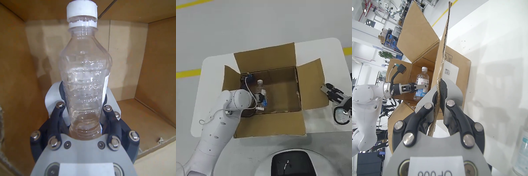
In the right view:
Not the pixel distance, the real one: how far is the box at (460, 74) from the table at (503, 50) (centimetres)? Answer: 15.1
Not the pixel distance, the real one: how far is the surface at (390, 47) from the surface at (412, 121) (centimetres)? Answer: 679.0
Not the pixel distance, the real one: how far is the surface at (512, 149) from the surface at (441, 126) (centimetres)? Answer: 27.9
